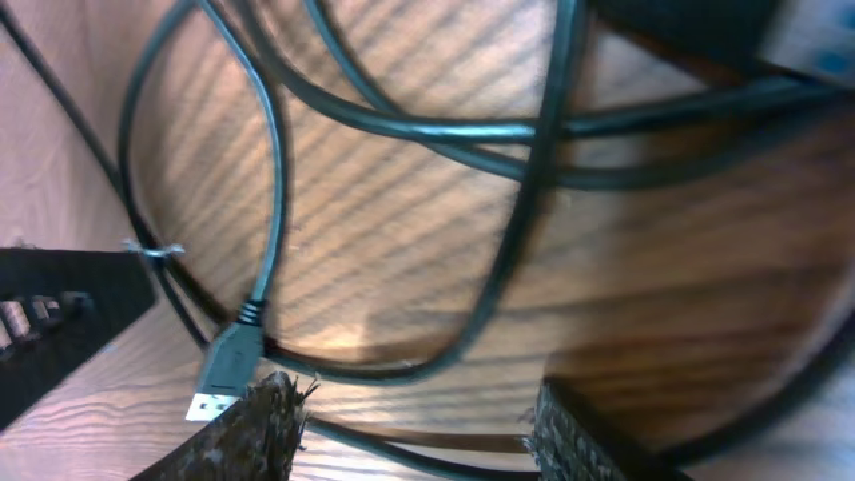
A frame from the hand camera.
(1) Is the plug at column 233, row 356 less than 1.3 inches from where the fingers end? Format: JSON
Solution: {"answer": false}
